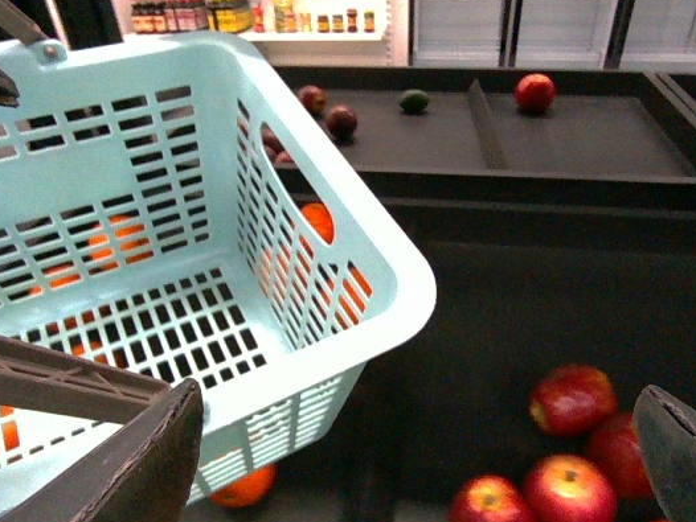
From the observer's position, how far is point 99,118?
1.223 ft

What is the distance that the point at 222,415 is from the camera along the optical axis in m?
0.190

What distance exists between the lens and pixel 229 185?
17.69 inches

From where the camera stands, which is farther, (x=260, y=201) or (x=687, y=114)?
(x=687, y=114)

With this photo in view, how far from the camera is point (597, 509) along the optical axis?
0.419m

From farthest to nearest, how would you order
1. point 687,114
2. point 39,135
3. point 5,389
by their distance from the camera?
1. point 687,114
2. point 39,135
3. point 5,389

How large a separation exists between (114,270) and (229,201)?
11.2 cm

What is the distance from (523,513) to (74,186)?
0.436m

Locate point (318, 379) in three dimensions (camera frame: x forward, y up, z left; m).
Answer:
(0.203, -0.046, 0.011)

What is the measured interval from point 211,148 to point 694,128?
38.93 inches

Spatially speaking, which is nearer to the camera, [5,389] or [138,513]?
[138,513]

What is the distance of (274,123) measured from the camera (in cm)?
32.3

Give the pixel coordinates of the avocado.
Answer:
[413,99]

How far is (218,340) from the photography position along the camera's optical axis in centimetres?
42.9

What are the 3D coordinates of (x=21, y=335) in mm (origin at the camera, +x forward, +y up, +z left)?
(429, -60, 260)

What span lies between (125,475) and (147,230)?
1.304ft

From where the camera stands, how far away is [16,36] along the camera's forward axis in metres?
0.324

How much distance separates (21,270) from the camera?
411mm
